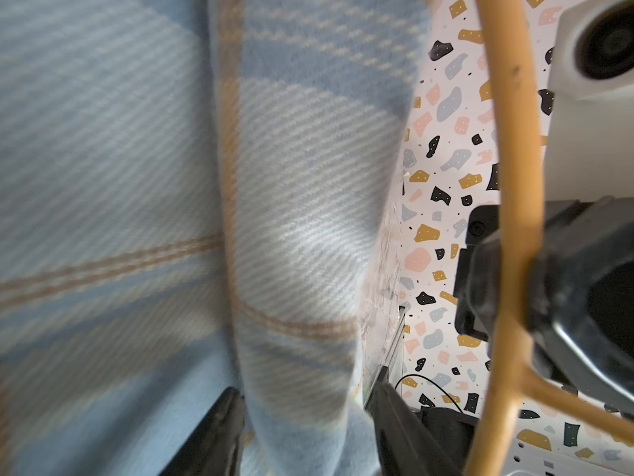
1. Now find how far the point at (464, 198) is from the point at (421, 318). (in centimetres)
28.7 cm
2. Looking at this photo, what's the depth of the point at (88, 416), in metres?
0.070 m
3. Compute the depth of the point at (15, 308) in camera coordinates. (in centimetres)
5.5 cm
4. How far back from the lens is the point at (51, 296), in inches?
2.4 in
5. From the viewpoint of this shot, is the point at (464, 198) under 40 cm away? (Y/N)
N
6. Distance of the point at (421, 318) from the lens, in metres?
0.670 m
